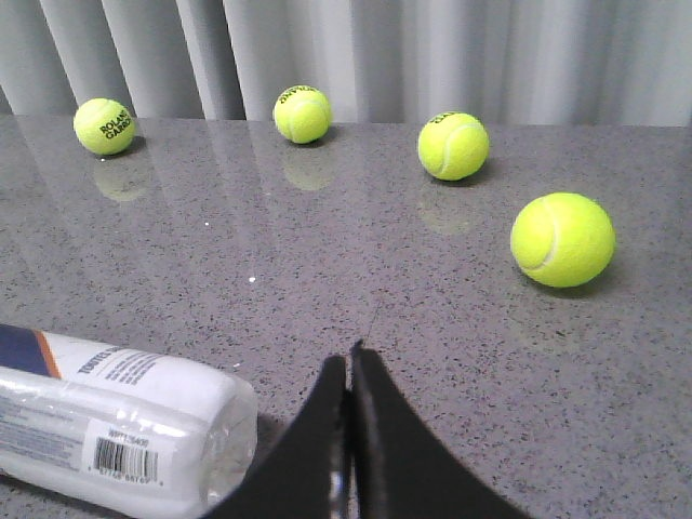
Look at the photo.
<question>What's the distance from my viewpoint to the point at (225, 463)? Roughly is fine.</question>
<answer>25 cm</answer>
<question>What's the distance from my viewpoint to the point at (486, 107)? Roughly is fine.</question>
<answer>67 cm</answer>
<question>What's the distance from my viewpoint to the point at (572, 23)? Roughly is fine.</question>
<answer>57 cm</answer>
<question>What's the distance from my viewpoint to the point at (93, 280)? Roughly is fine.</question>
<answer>45 cm</answer>
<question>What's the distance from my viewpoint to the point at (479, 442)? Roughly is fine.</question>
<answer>29 cm</answer>
